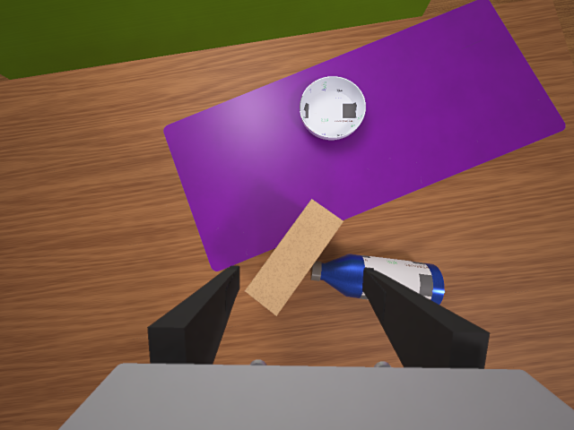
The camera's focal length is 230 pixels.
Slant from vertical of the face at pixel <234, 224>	90°
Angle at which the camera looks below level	82°
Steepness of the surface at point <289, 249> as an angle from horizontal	0°
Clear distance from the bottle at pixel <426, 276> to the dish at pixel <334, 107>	19.2 centimeters
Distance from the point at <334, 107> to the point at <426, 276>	31.5 centimeters
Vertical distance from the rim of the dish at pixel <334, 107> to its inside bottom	2.3 centimeters
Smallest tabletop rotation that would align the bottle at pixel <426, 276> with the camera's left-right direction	7°
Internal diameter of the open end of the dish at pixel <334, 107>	10.9 centimeters
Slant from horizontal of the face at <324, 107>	0°
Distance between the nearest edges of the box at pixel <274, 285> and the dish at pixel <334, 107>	12.5 centimeters
